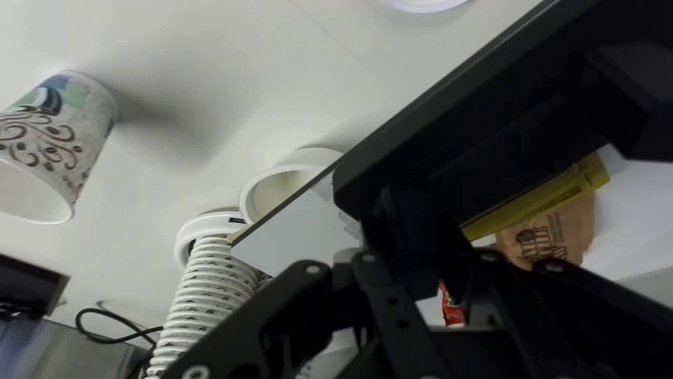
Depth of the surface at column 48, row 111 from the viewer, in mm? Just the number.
303
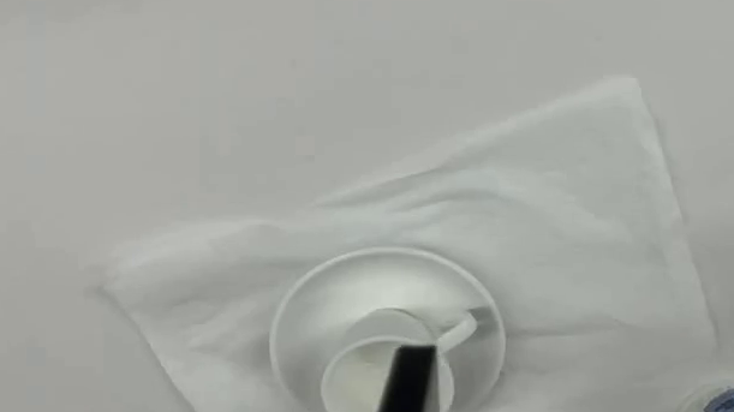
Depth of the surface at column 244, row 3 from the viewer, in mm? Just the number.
406
